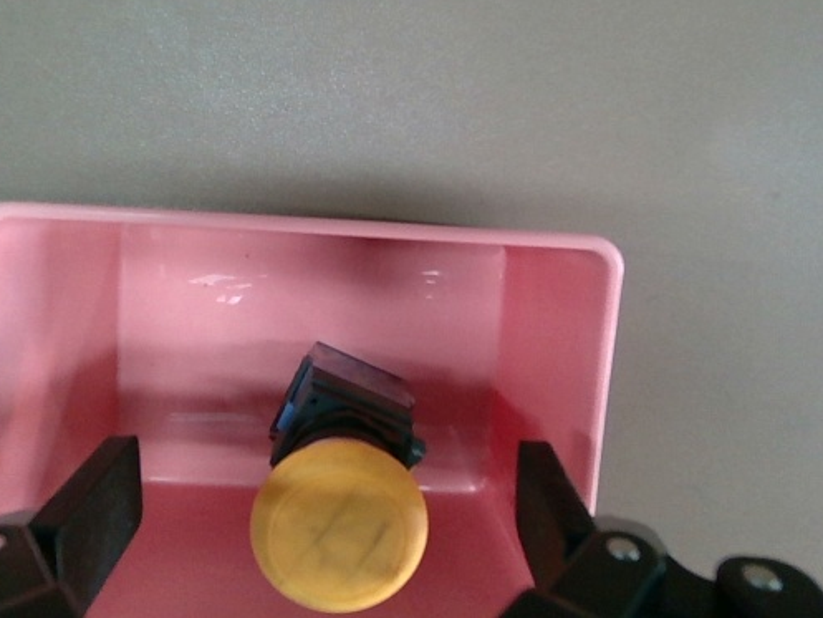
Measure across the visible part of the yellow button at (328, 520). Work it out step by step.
Physical span ≈ 3.8 cm
Endpoints: (265, 482), (412, 570)
Span in the image = √((412 − 265)² + (570 − 482)²) = 171 px
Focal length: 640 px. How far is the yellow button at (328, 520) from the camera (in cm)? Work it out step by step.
Depth = focal length × physical span ÷ span in the image = 640 × 3.8 ÷ 171 = 14.2 cm
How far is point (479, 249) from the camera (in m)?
0.216
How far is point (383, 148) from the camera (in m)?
0.212
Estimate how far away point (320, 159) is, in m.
0.211
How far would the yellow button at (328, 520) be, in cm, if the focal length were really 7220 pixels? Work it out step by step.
Depth = focal length × physical span ÷ span in the image = 7220 × 3.8 ÷ 171 = 160.4 cm
